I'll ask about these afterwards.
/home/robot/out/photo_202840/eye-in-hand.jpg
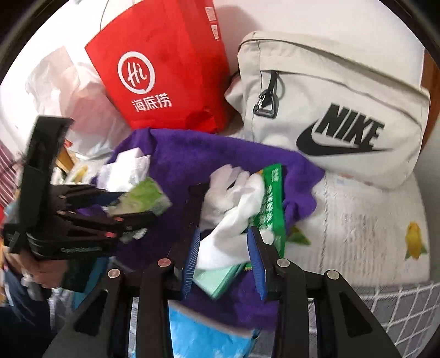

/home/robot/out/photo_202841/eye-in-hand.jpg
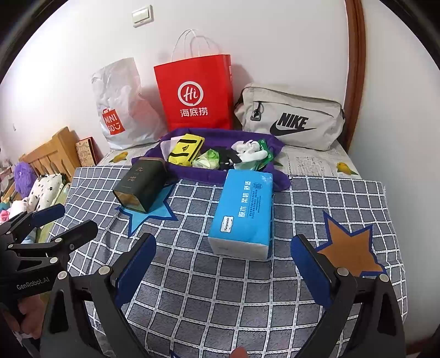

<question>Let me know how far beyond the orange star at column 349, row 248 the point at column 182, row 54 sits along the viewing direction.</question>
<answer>9.1 inches</answer>
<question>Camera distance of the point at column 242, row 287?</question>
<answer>8.7 inches</answer>
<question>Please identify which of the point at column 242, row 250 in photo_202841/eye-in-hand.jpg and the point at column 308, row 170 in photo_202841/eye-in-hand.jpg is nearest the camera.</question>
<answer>the point at column 242, row 250 in photo_202841/eye-in-hand.jpg</answer>
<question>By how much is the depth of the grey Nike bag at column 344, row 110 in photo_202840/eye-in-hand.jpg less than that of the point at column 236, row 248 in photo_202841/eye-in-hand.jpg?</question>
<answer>3.6 inches</answer>
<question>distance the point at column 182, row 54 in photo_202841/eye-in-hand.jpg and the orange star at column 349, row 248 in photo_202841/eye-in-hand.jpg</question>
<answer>29.5 inches</answer>
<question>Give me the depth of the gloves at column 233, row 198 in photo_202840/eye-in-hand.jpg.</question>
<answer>6.6 inches</answer>
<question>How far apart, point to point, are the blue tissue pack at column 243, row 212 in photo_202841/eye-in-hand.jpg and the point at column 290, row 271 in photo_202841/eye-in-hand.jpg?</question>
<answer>4.8 inches</answer>
